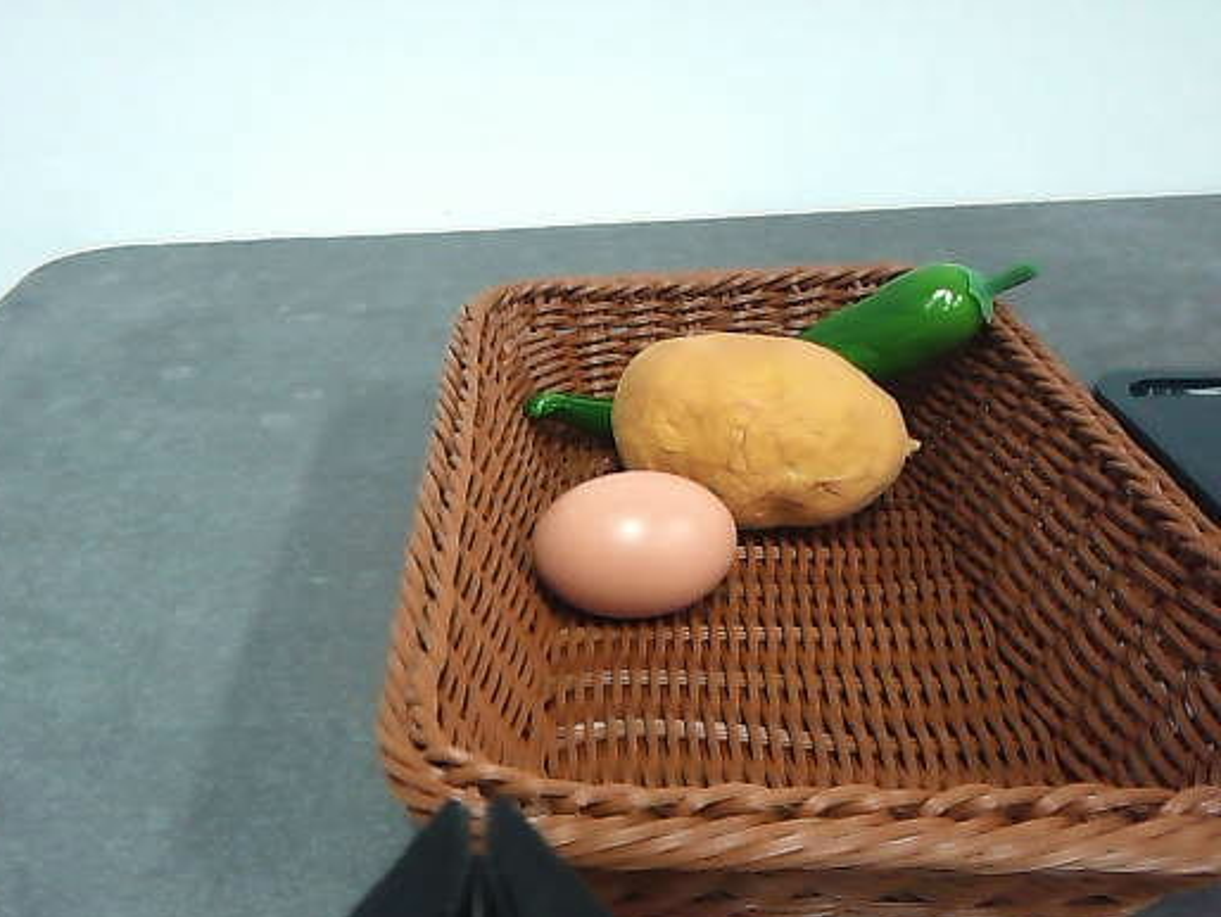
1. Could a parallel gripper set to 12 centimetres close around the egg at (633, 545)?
yes
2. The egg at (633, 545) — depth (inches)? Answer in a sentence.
The egg at (633, 545) appears at a camera distance of 11.9 inches.
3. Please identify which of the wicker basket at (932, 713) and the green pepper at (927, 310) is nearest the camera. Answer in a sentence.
Comparing how far the wicker basket at (932, 713) and the green pepper at (927, 310) are from the camera, the nearer is the wicker basket.
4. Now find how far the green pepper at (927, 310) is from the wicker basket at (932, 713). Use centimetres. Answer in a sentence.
The vector from the wicker basket at (932, 713) to the green pepper at (927, 310) has a length of 15.1 centimetres.
